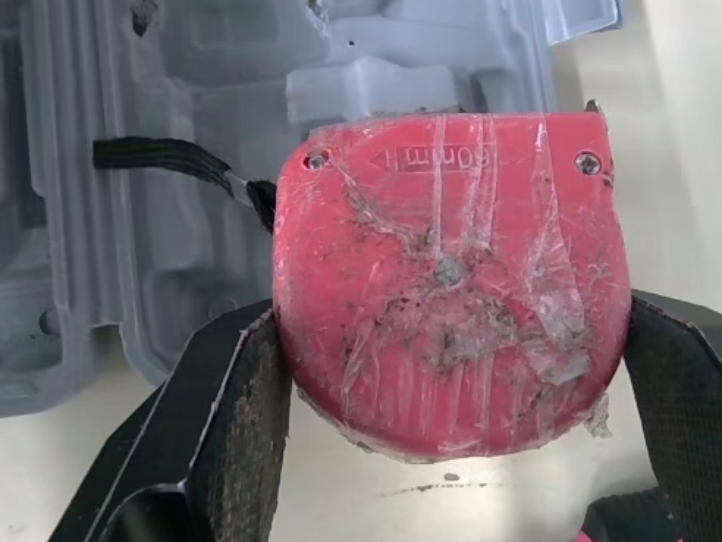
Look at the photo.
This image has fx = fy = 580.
1. how far behind point 517,137, depth-wise, is point 15,372? Report lengths in cm. Roughly is fine. Answer in a sentence.
The depth of point 15,372 exceeds that of point 517,137 by 6 cm.
2. From this vantage point, how far off is point 379,354? Report lengths in cm. Roughly is fine. Answer in a sentence.
Measured from the camera, point 379,354 is 9 cm away.
3. Can you measure point 658,335 to point 238,488? Report lengths in cm. Roughly is fine. Answer in a sentence.
A straight line from point 658,335 to point 238,488 would be 6 cm long.
4. Point 82,122 is less than 12 cm from camera, true? Answer yes or no.
No
5. Camera distance of point 658,335? Report lengths in cm. Roughly is fine. Answer in a sentence.
The distance between the lens and point 658,335 is 8 cm.
6. I'm trying to figure out if point 238,488 or point 440,91 is closer to the camera. Which? Answer in a sentence.
Of point 238,488 and point 440,91, nearest the camera position is point 238,488.
7. what's the real distance point 440,91 to point 15,372
Report lengths in cm. Roughly is fine. Answer in a sentence.
The segment joining point 440,91 and point 15,372 has a length of 13 cm.
